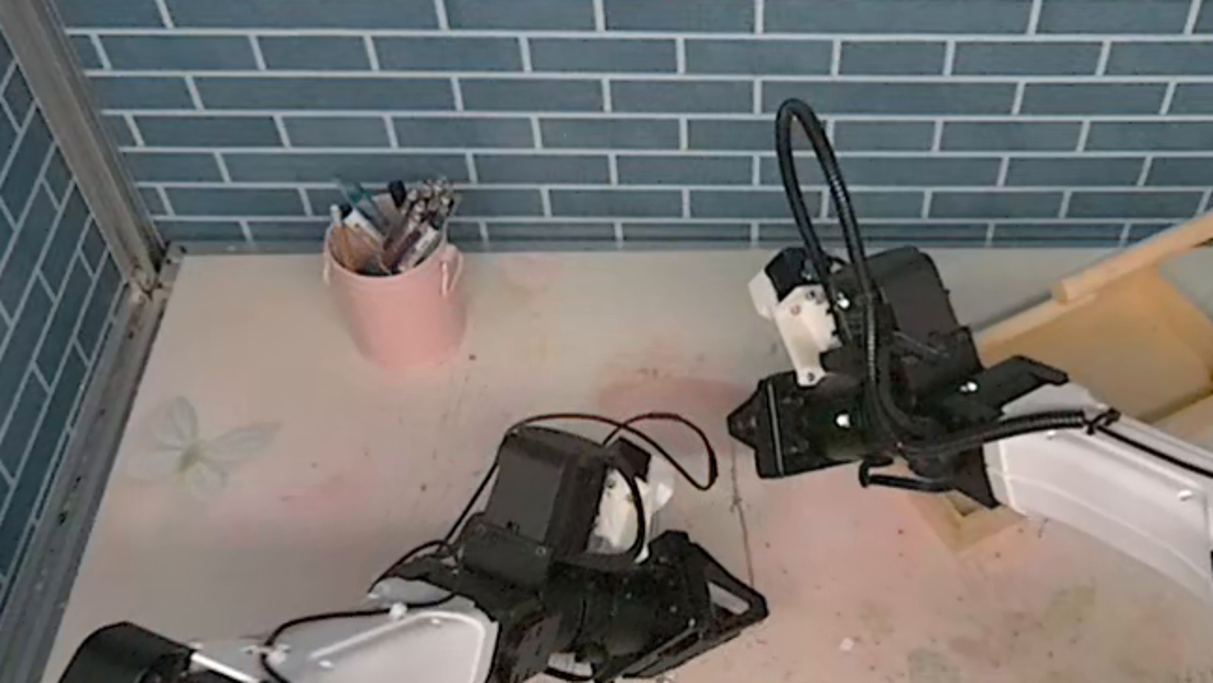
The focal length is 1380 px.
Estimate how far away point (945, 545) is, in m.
1.039
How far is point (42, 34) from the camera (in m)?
1.059
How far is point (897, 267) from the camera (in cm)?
80.4
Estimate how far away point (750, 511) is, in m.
1.060
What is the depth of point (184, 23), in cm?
109.0
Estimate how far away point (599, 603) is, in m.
0.801
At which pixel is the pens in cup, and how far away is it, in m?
(404, 224), 1.021 m
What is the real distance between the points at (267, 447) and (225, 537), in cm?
7.7
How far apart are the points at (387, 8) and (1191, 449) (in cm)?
71.9
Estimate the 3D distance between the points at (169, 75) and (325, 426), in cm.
31.5
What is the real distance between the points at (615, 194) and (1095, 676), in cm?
57.7
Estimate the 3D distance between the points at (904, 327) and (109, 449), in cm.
68.6
